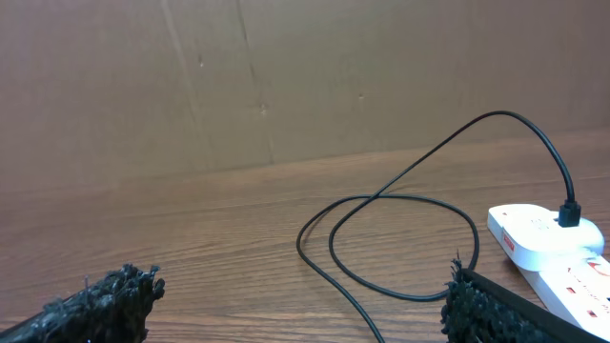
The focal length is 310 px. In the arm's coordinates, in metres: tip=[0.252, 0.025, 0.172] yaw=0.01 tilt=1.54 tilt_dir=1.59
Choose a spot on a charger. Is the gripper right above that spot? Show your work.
Charger: pixel (547, 238)
Spot straight below the gripper: below the picture
Error right in the picture ≈ 0.189 m
Error up in the picture ≈ 0.142 m
Picture right, in the arm's axes = (cos(yaw), sin(yaw)) = (cos(0.01), sin(0.01)) = (1.000, 0.010)
Picture up, in the arm's axes = (-sin(yaw), cos(yaw)) = (-0.010, 1.000)
Move = error right * picture right + error up * picture up = 0.189 * (1.000, 0.010) + 0.142 * (-0.010, 1.000) = (0.188, 0.144) m
Target = tip + move = (0.252, 0.025) + (0.188, 0.144) = (0.440, 0.169) m
Length of the move = sqrt(0.188^2 + 0.144^2) = 0.237 m
Lined up (within 0.02 m)? 0.237 >= 0.02, so no
